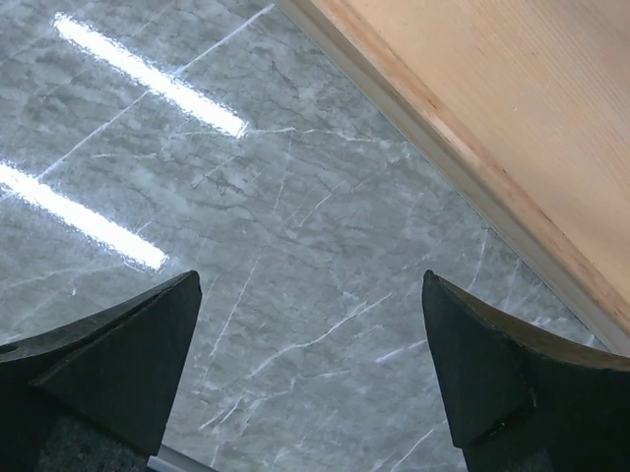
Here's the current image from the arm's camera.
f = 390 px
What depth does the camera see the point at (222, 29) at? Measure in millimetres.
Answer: 288 millimetres.
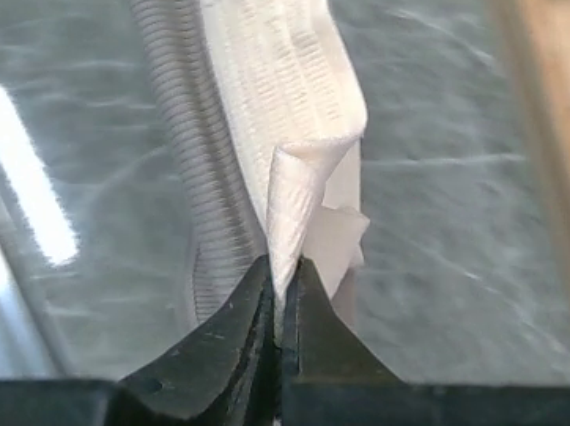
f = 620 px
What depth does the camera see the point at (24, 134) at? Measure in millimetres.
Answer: 409 millimetres.
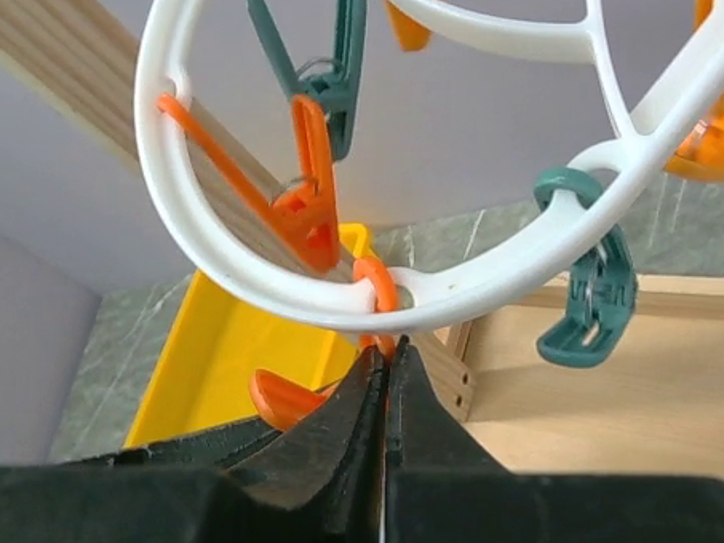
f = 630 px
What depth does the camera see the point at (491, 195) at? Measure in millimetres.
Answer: 684 millimetres.
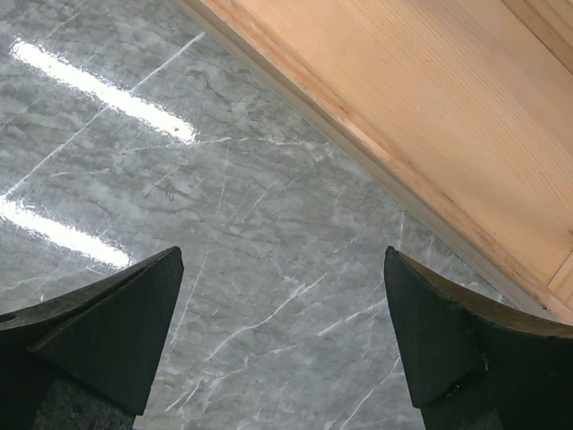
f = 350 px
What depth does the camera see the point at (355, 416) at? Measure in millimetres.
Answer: 335 millimetres.
